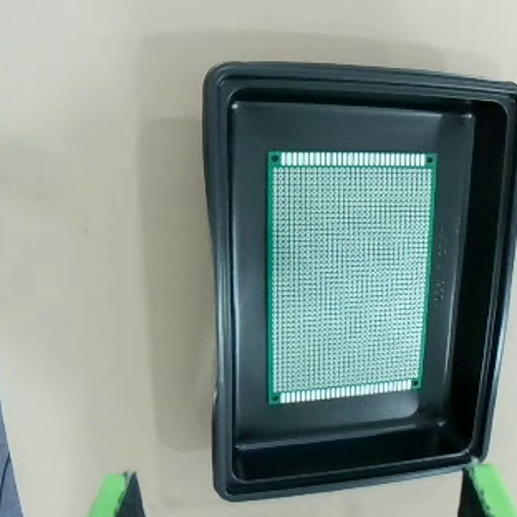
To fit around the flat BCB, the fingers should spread 0.08 m.
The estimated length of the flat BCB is 0.12 m.
